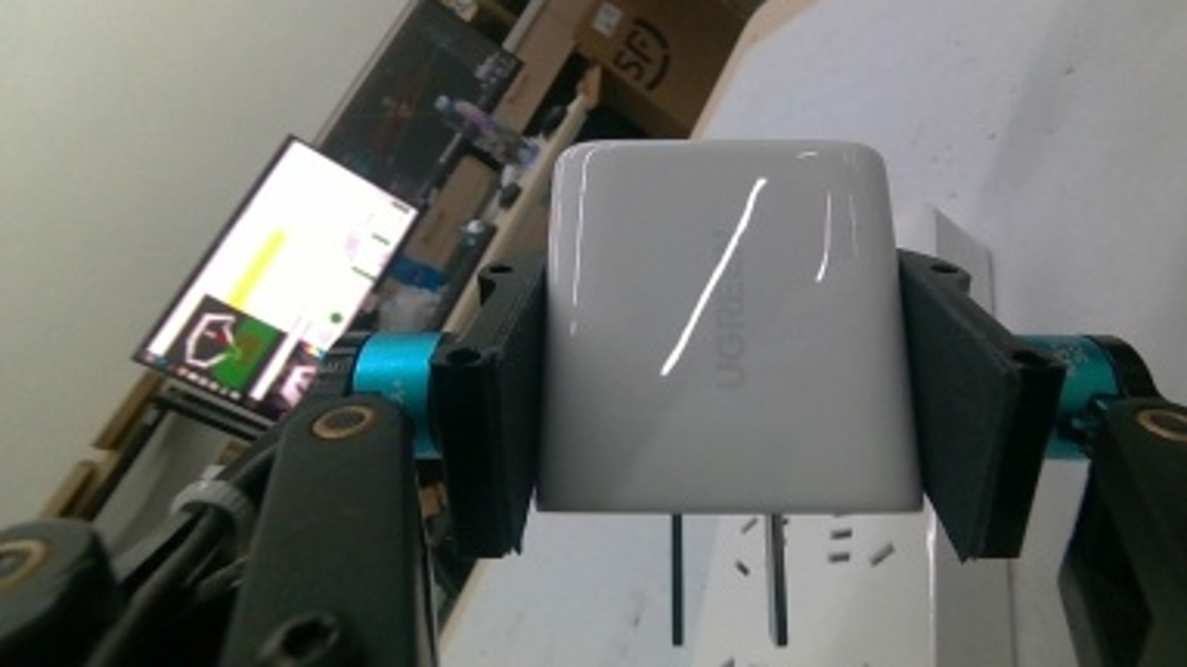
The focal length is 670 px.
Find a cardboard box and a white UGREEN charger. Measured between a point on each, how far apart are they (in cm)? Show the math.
Cardboard box: at (658, 29), depth ~ 257.9 cm
White UGREEN charger: at (732, 401), depth ~ 7.5 cm
Difference in the image plane ~ 102.1 cm
Depth difference = 257.9 - 7.5 = 250.4 cm
Total distance = sqrt(difference in the image plane**2 + depth difference**2) = sqrt(102.1**2 + 250.4**2) = 270.4 cm
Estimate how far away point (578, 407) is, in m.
0.076
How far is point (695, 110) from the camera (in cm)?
263.0
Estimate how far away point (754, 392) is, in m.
0.075
